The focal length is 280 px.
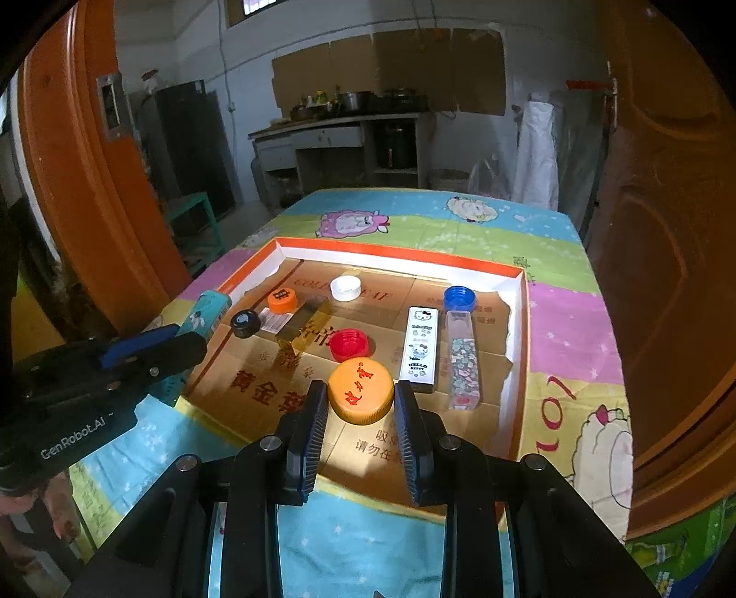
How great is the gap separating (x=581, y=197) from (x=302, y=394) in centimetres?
150.4

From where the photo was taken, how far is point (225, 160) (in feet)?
7.604

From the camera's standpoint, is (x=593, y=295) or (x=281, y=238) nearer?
(x=593, y=295)

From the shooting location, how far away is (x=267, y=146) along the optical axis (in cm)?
165.5

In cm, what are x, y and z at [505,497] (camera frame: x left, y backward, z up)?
(-4.1, -6.2, -5.2)

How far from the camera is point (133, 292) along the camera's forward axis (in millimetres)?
287

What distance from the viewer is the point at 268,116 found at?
196.9 centimetres

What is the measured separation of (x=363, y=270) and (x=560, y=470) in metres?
0.278

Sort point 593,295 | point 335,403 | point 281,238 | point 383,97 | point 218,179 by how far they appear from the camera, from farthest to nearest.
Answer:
point 218,179 → point 383,97 → point 281,238 → point 593,295 → point 335,403

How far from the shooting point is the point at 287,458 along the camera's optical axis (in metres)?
0.072

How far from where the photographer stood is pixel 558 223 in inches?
15.16

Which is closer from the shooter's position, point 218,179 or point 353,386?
point 353,386

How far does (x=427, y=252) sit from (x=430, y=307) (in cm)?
5.8

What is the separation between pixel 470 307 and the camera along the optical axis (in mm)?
245

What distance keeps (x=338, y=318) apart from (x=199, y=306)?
13.1 centimetres

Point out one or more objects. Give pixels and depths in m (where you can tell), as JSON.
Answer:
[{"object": "yellow-orange cap", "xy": [361, 389], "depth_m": 0.118}, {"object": "cartoon-sheep cloth", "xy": [460, 221], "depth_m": 0.397}, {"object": "shallow tray", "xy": [400, 258], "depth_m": 0.297}, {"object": "clear case", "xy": [462, 359]}, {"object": "Hello Kitty case", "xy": [420, 347], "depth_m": 0.213}]

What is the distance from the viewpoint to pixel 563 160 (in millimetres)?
1084

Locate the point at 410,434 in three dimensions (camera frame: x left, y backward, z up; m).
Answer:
(-0.015, -0.084, -0.038)
